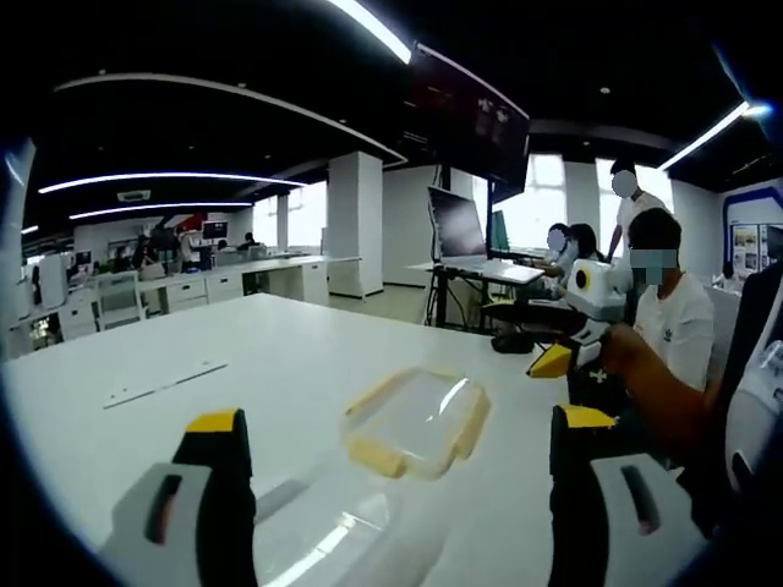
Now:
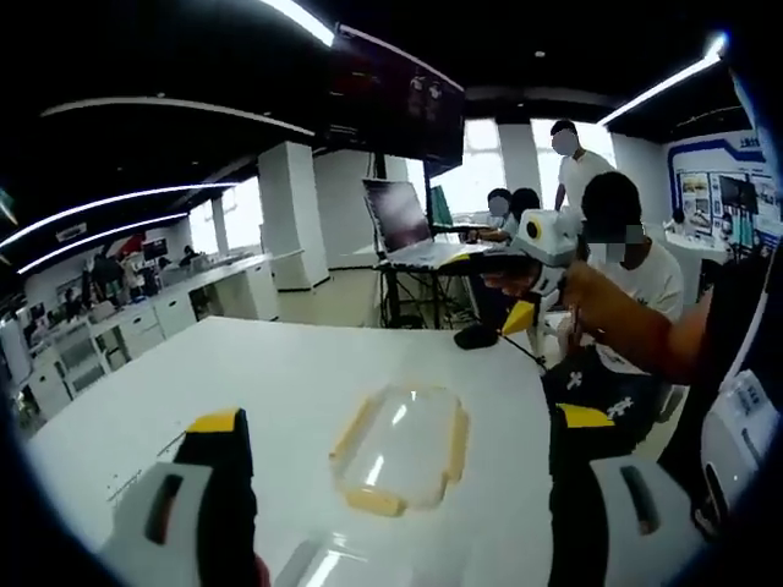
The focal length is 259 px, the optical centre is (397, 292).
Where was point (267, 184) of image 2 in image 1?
[335, 190]
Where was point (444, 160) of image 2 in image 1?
[507, 183]
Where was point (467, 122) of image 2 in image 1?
[534, 156]
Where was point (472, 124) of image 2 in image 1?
[539, 158]
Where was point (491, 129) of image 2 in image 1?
[557, 165]
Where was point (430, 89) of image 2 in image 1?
[496, 113]
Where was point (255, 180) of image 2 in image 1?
[323, 184]
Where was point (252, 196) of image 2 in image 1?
[319, 199]
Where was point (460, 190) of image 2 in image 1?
[522, 225]
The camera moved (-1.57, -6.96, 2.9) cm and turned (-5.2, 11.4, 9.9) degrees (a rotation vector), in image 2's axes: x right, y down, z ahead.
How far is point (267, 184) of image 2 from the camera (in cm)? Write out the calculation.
Same point in image 1: (335, 190)
Lens distortion: too large to triangulate
Depth by eye ~ 380.0 cm
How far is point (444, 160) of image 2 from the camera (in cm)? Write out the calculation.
Same point in image 1: (507, 183)
Lens distortion: too large to triangulate
Depth by eye ~ 88.5 cm
